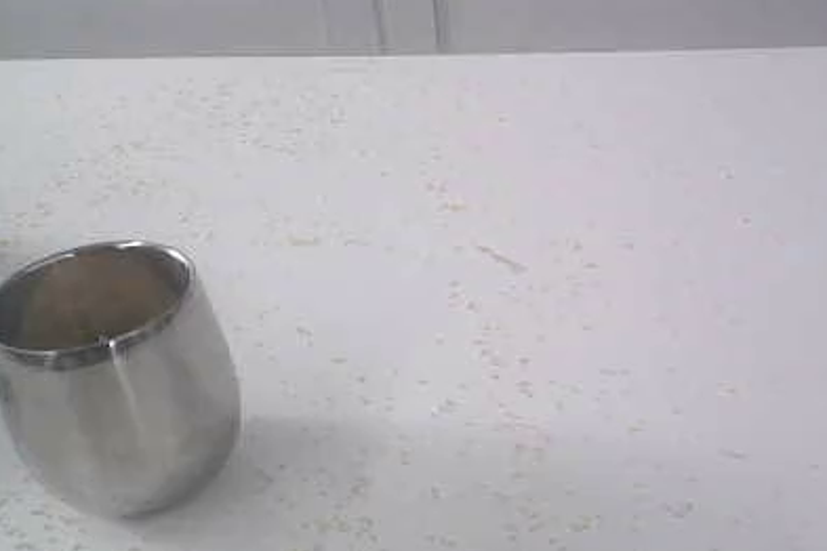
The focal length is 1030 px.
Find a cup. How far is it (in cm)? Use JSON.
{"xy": [110, 373], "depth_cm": 32.0}
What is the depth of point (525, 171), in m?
0.574
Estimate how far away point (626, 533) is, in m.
0.351
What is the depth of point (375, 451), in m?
0.391
